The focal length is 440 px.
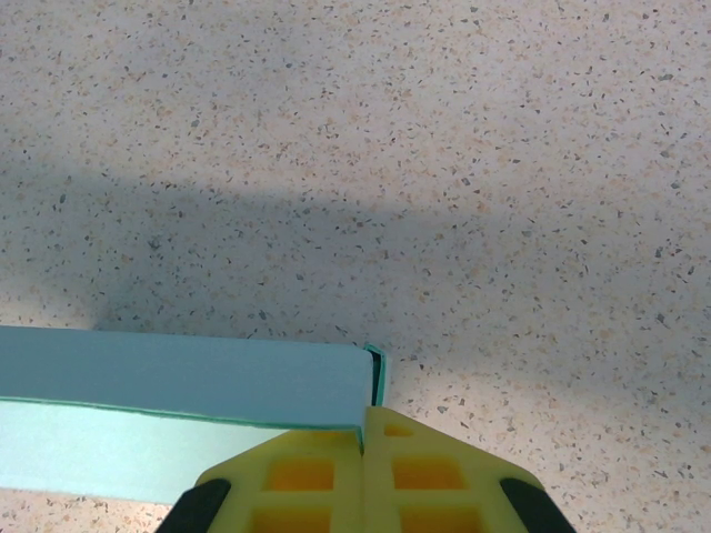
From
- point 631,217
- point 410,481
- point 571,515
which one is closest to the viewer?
point 410,481

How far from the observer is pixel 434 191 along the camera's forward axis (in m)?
0.224

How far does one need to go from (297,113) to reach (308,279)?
94 millimetres

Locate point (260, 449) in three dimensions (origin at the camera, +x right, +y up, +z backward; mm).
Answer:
(-16, -30, -73)

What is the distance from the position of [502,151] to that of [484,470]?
0.635ft

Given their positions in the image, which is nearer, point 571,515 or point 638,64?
point 571,515

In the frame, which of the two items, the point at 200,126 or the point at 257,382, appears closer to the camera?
the point at 257,382

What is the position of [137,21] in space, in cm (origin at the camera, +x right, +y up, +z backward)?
(-13.5, 15.3, -26.5)

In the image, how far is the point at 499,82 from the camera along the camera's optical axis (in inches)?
9.24

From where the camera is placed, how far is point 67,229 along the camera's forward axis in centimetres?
23.8

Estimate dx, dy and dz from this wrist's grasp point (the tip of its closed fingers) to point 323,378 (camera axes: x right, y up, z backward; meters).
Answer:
(-0.009, 0.011, -0.004)

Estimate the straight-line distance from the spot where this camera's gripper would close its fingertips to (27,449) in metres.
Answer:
0.092

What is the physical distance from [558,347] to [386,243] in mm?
95

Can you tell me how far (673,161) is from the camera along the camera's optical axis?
217 millimetres

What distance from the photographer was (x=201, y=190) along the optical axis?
0.775ft

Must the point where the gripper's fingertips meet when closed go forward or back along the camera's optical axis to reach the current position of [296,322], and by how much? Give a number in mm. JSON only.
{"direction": "forward", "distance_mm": 123}

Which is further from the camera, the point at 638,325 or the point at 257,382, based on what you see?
the point at 638,325

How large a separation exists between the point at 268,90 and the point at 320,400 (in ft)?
0.686

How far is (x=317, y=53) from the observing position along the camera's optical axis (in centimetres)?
24.9

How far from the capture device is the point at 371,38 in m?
0.248

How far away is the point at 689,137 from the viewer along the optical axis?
0.719 ft

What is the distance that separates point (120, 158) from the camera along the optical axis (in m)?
0.245

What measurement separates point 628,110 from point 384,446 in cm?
23.4

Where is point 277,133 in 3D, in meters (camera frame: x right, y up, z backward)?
(-0.044, 0.076, -0.240)

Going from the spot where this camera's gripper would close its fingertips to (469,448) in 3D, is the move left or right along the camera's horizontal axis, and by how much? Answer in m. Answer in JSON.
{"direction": "right", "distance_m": 0.018}

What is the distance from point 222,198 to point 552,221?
0.171m

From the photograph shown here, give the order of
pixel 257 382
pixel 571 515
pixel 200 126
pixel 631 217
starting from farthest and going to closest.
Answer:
pixel 200 126 → pixel 631 217 → pixel 571 515 → pixel 257 382
